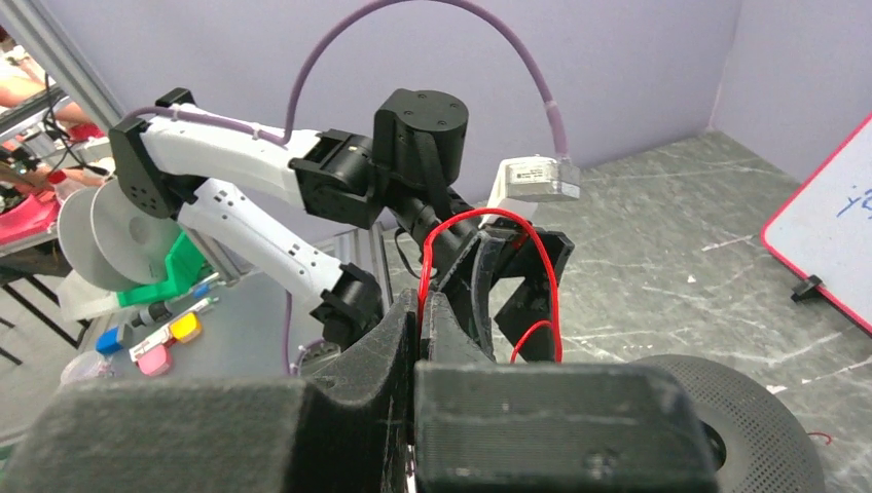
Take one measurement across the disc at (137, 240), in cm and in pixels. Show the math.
Actual span ≈ 14.6 cm
Endpoints: (91, 206), (163, 259)
Span in the image = √((163 - 91)² + (259 - 206)²) = 89 px
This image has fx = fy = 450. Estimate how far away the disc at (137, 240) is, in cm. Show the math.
Depth = focal length · actual span / span in the image = 450 · 14.6 / 89 = 73.8 cm
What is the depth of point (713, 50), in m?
0.812
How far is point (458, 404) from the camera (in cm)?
3.3
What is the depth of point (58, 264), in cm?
118.7
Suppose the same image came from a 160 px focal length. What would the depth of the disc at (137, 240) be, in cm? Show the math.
Depth = focal length · actual span / span in the image = 160 · 14.6 / 89 = 26.2 cm
